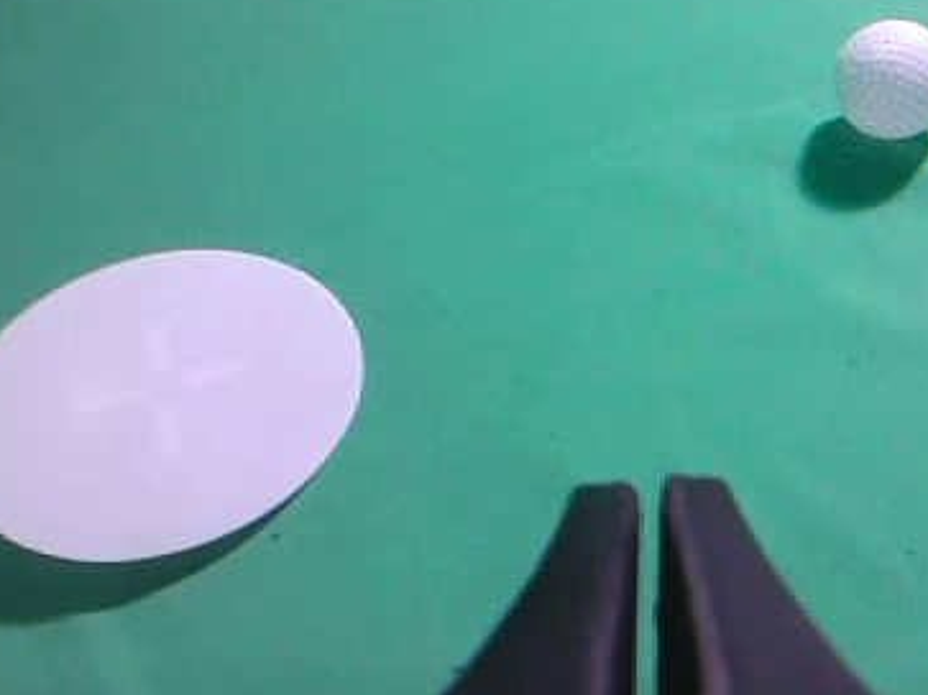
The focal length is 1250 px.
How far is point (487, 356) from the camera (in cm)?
38.6
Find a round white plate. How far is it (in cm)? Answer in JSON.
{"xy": [175, 389], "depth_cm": 38.2}
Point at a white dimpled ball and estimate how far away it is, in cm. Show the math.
Pixel: (896, 70)
Opposite edges: (896, 21), (896, 136)
Span in pixels = 136 - 21 = 115 px
Actual span: about 3.7 cm
Depth = focal length * actual span / span in pixels = 1250 * 3.7 / 115 = 40.2 cm
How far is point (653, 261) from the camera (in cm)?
40.5
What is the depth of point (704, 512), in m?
0.109
